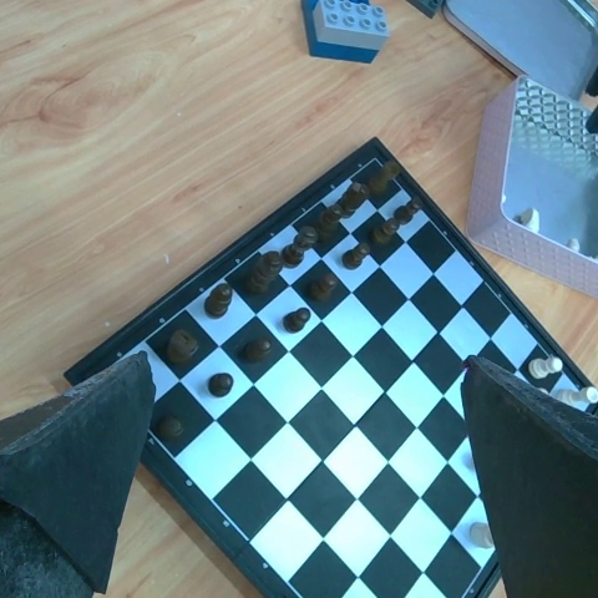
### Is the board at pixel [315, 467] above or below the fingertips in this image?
below

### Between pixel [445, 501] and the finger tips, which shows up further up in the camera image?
the finger tips

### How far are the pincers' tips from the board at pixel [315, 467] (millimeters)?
242

